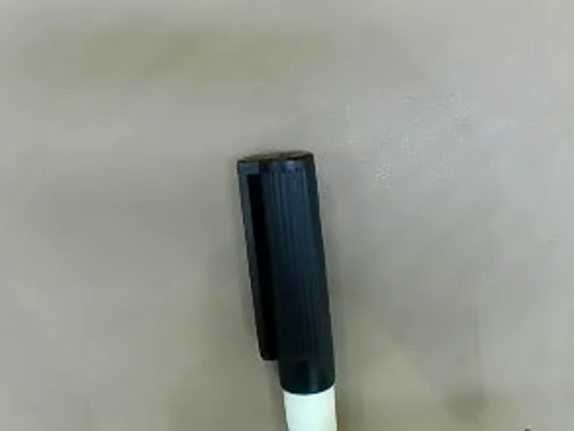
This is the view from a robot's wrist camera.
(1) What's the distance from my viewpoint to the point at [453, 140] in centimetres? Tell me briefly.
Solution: Depth: 15.0 centimeters.
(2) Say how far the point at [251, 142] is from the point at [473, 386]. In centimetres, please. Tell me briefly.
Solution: The distance is about 7.7 centimeters.
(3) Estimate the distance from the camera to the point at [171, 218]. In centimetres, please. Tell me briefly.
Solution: The camera is 15.2 centimeters from the point at [171, 218].
